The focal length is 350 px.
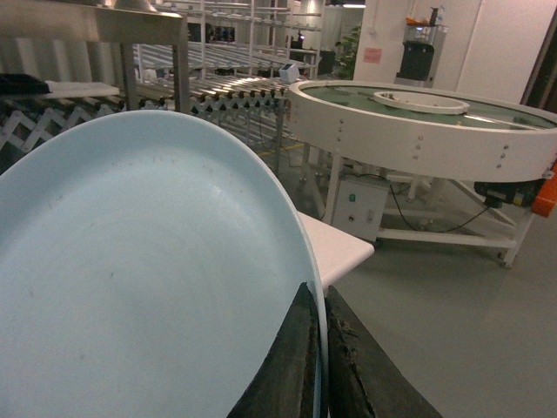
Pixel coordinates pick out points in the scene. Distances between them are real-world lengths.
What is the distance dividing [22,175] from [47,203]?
0.015 meters

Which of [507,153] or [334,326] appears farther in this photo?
[507,153]

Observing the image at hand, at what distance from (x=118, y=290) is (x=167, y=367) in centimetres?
3.6

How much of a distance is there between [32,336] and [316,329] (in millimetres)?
118

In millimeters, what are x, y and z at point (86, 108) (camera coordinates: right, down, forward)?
(-887, -489, 1575)

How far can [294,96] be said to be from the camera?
200.2 cm

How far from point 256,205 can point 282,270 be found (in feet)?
0.081

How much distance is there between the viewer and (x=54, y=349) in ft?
0.428

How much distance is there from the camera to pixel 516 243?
2051mm

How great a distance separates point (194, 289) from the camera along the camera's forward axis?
0.123 m

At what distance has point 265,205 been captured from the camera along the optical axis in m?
0.112

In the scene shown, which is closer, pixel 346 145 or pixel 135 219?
pixel 135 219

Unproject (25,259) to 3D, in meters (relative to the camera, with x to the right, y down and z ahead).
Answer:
(-0.109, 0.018, 0.148)

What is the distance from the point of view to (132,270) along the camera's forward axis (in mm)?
134

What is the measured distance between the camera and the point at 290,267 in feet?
0.338

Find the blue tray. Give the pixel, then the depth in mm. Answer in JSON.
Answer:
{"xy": [148, 278], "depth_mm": 131}

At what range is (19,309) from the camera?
0.139m

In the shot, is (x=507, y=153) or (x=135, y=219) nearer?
(x=135, y=219)
